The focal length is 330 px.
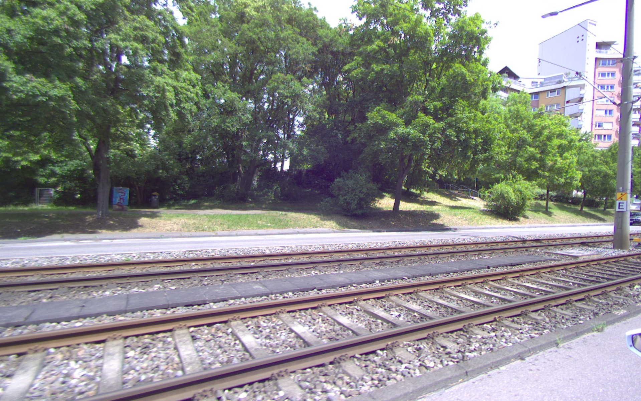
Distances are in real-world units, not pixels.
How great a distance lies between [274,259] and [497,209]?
27.0 metres

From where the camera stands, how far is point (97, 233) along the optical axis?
12167 mm

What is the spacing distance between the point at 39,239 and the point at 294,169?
23.5m

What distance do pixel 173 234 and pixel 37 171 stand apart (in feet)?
58.5

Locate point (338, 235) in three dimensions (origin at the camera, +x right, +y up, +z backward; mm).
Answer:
(640, -1315, -13972)

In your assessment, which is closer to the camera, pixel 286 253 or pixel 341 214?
pixel 286 253

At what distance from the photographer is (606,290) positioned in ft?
20.1

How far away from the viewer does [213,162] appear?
29088 mm

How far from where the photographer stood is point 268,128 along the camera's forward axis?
22333mm

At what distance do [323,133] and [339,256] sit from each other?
18197 millimetres

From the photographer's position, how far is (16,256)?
6.88 metres

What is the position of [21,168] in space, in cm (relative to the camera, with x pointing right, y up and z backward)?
(-2074, 229, -2265)

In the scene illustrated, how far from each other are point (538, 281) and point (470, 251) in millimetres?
3089

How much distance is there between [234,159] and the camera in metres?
26.6

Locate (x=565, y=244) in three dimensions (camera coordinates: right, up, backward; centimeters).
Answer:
(918, -152, -1245)

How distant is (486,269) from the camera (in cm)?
704

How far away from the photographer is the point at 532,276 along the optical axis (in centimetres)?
725

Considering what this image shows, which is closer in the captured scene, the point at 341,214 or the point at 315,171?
the point at 341,214

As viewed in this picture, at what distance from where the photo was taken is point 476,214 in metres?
27.3

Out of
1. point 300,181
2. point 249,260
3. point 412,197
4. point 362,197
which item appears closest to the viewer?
point 249,260

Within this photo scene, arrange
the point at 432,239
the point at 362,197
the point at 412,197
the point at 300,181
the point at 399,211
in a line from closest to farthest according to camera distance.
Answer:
1. the point at 432,239
2. the point at 362,197
3. the point at 399,211
4. the point at 300,181
5. the point at 412,197

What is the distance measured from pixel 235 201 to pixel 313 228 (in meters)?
11.3
